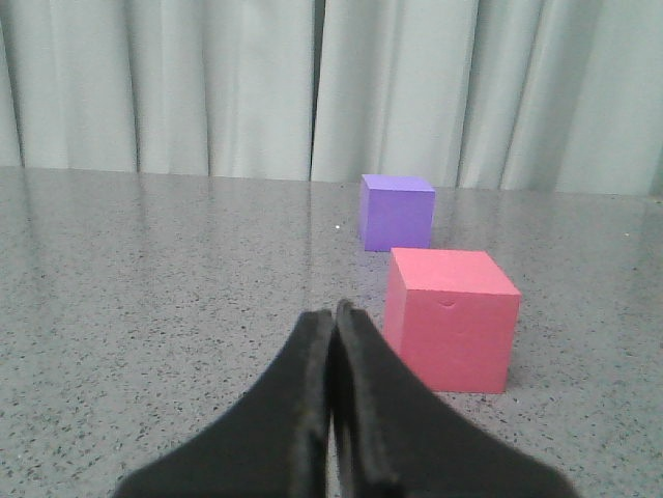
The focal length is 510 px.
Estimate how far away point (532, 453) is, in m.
0.236
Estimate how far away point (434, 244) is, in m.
0.503
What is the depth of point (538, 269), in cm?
45.6
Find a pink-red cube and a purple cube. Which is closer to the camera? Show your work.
Pink-red cube: at (452, 305), depth ≈ 26.1 cm
Purple cube: at (397, 204), depth ≈ 46.1 cm
Compare the depths: 26.1 < 46.1
Closer: pink-red cube
